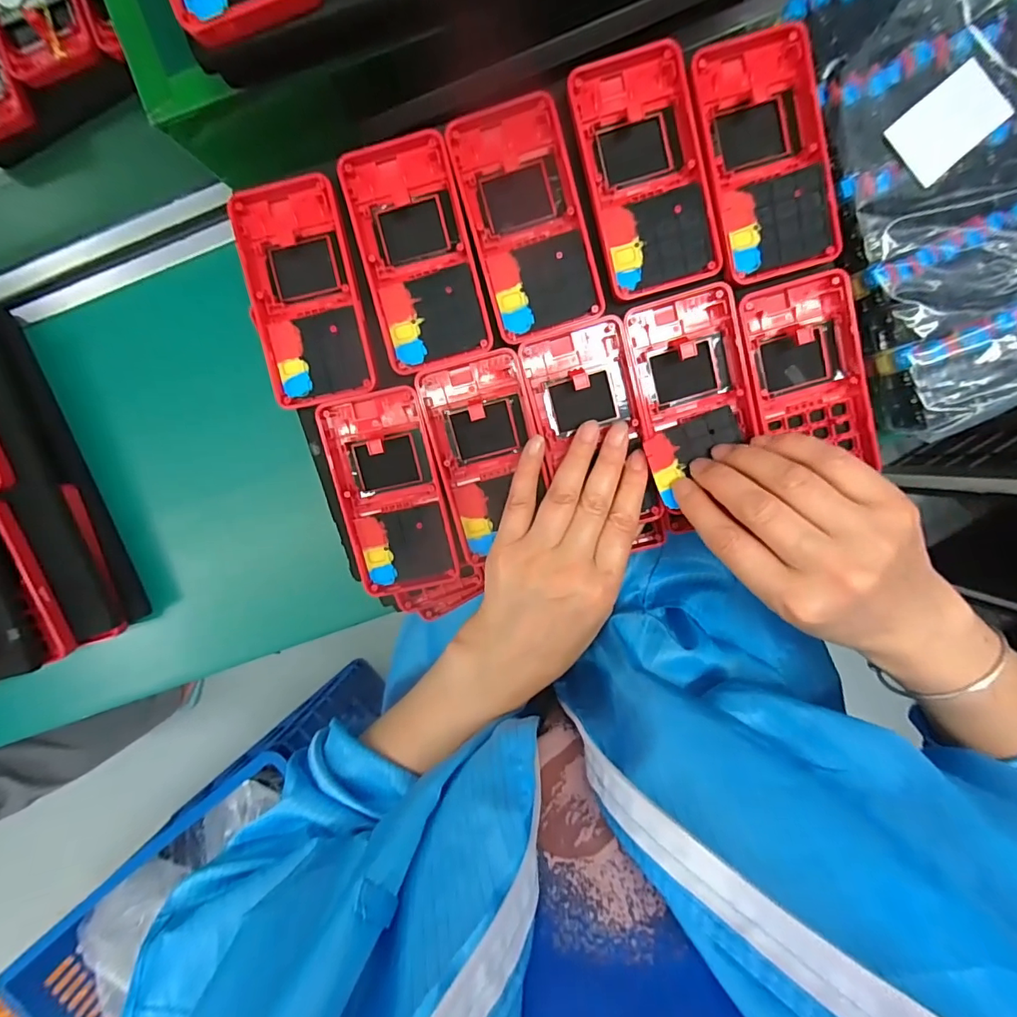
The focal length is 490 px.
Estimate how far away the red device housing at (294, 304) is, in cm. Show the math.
Endpoints: (277, 183), (328, 398)
Physical span: about 13.0 cm
Span in pixels = sqrt((328 - 277)^2 + (398 - 183)^2) = 221 px
Depth = focal length * physical span / span in pixels = 490 * 13.0 / 221 = 28.8 cm
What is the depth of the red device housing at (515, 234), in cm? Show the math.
Endpoints: (496, 106), (557, 327)
Physical span: about 13.0 cm
Span in pixels = sqrt((557 - 496)^2 + (327 - 106)^2) = 229 px
Depth = focal length * physical span / span in pixels = 490 * 13.0 / 229 = 27.8 cm
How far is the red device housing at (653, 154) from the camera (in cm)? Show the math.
Endpoints: (620, 53), (670, 289)
Physical span: about 13.3 cm
Span in pixels = sqrt((670 - 620)^2 + (289 - 53)^2) = 241 px
Depth = focal length * physical span / span in pixels = 490 * 13.3 / 241 = 27.0 cm
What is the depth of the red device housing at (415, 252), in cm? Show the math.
Endpoints: (386, 142), (448, 364)
Physical span: about 13.3 cm
Span in pixels = sqrt((448 - 386)^2 + (364 - 142)^2) = 230 px
Depth = focal length * physical span / span in pixels = 490 * 13.3 / 230 = 28.3 cm
